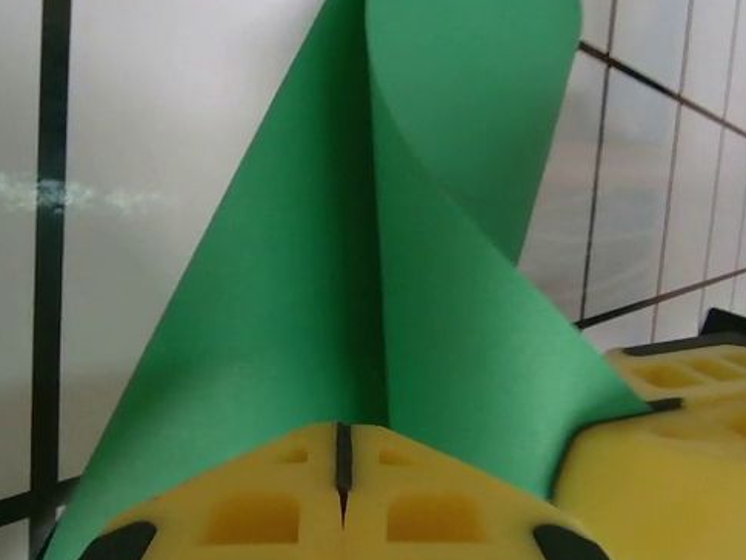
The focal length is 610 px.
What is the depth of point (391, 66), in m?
0.133
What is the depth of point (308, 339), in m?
0.121
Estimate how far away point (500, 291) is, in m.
0.090
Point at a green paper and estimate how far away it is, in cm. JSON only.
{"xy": [354, 291], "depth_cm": 12.9}
